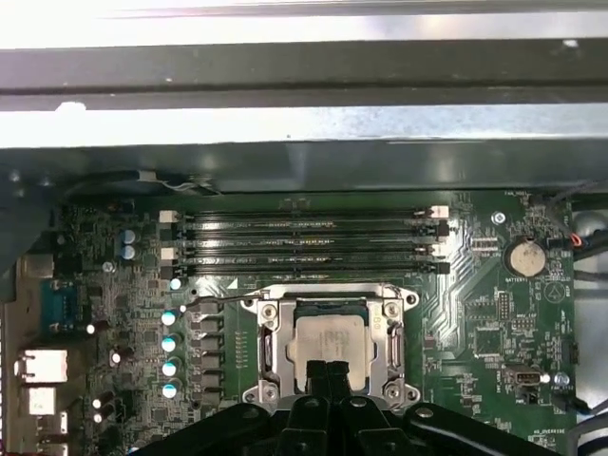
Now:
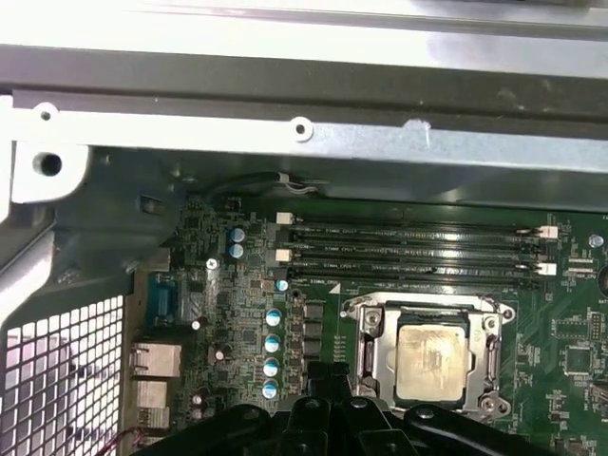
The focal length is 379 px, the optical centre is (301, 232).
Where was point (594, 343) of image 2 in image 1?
[503, 323]
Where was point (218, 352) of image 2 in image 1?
[115, 355]
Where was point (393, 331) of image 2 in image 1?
[290, 323]
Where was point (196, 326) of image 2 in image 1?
[91, 330]
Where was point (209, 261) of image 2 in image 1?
[105, 265]
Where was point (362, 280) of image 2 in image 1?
[259, 274]
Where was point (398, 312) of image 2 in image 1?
[294, 303]
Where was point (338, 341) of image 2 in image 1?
[239, 337]
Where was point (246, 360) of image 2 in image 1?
[149, 361]
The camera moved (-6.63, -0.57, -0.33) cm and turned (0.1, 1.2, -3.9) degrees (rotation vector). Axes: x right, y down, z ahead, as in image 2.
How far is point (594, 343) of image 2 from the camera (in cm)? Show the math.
Same point in image 1: (503, 323)
Lens distortion: small
Without the rotation = (503, 323) rotated by (-0.1, -1.2, 3.9) degrees = (486, 336)
Disparity in x = 486 - 594 = -108 px
Pixels from centre = 486 - 301 = 185 px
Depth = (focal length · move right - pixels from centre · move ahead) / disparity = (379 · (-6.63) - 185 · (-0.33)) / (-108) = (-2512.77 - (-61.05)) / (-108) = -2451.72 / (-108) = 22.7 cm
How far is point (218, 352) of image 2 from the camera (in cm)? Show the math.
Same point in image 1: (115, 355)
Lens distortion: small
Without the rotation = (115, 355) rotated by (-0.1, -1.2, 3.9) degrees = (97, 344)
Disparity in x = 97 - 218 = -121 px
Pixels from centre = 97 - 301 = -204 px
Depth = (focal length · move right - pixels from centre · move ahead) / disparity = (379 · (-6.63) - (-204) · (-0.33)) / (-121) = (-2512.77 - 67.32) / (-121) = -2580.09 / (-121) = 21.3 cm
